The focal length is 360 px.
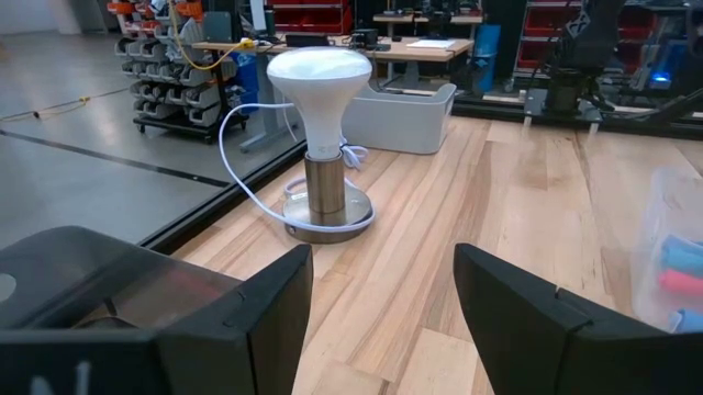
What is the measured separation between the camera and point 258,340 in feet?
0.202

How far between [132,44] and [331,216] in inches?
136.75

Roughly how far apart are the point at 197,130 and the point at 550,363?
340.4 centimetres

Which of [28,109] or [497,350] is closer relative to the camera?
[497,350]

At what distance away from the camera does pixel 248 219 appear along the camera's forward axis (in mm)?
410

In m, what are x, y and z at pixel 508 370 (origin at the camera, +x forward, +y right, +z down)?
(0.078, 0.034, 0.037)

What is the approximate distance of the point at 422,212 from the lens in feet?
1.355

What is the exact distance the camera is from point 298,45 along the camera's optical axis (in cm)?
225.1

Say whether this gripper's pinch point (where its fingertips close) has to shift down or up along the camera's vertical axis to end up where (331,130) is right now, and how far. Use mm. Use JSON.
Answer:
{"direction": "up", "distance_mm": 87}

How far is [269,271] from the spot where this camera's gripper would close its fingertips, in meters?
0.040

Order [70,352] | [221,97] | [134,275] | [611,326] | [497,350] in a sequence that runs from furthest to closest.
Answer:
[221,97], [134,275], [497,350], [611,326], [70,352]

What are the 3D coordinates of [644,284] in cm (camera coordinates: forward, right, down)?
(28.1, 23.2, 6.7)

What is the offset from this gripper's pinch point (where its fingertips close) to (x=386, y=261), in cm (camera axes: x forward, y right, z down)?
(22.8, 2.0, 3.8)

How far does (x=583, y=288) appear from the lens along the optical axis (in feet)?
0.992

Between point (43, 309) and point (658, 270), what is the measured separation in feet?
1.457

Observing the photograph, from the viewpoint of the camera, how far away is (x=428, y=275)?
0.320m

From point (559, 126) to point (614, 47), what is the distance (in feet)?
0.478

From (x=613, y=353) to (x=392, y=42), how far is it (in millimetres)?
2578

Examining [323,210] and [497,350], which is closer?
[497,350]

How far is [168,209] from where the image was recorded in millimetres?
2126

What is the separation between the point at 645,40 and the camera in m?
3.527

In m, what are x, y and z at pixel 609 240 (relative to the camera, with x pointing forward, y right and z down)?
(0.358, 0.259, 0.040)

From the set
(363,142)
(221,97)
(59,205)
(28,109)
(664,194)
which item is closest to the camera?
(664,194)

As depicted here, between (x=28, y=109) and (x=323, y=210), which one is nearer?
(x=323, y=210)

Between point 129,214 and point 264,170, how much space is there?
2.006 m

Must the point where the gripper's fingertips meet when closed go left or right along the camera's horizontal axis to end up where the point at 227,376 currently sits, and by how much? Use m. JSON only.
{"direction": "left", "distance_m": 0.028}

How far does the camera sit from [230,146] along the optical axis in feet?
9.732
